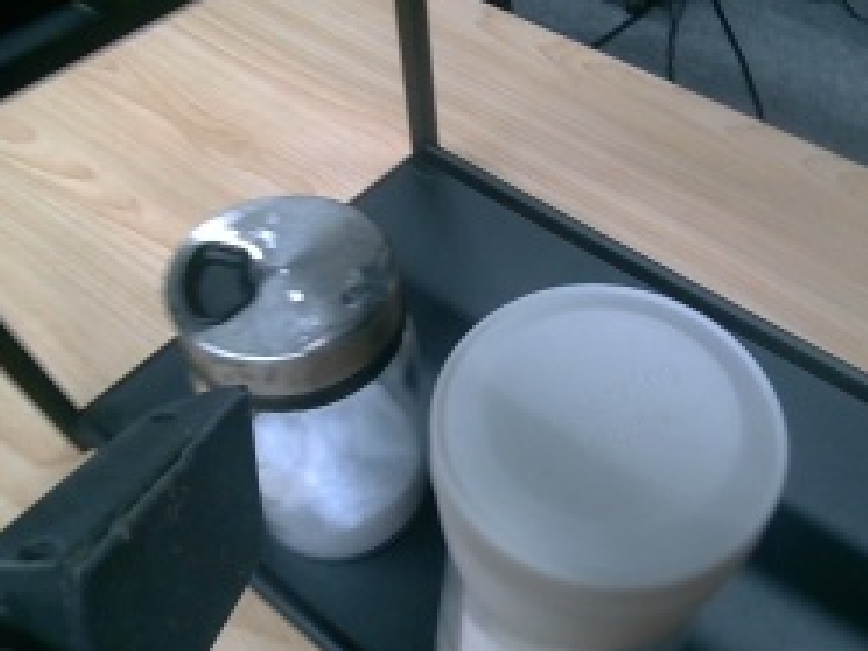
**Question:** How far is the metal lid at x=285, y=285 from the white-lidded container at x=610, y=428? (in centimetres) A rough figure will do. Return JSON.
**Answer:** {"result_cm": 9}

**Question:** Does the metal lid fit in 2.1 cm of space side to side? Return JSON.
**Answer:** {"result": false}

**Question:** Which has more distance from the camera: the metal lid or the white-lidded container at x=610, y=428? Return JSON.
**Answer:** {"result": "metal lid"}

